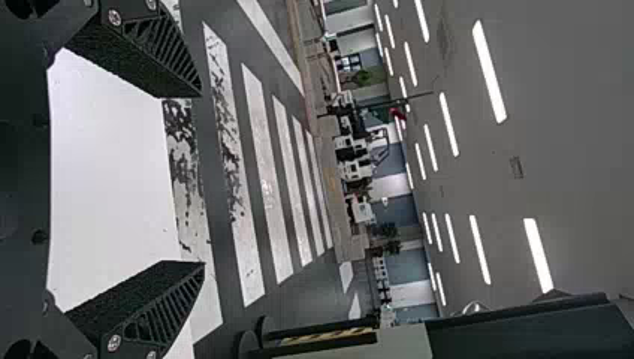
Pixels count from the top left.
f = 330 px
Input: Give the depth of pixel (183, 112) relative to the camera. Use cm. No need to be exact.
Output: I'd say 206 cm.
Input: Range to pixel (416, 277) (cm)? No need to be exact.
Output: Maybe 1469 cm.
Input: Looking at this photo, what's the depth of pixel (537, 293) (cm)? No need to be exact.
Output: 389 cm or so.
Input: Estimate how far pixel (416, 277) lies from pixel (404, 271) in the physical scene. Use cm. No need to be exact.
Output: About 58 cm apart.
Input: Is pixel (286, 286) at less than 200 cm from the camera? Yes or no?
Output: No
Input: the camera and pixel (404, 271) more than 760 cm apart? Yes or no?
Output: Yes
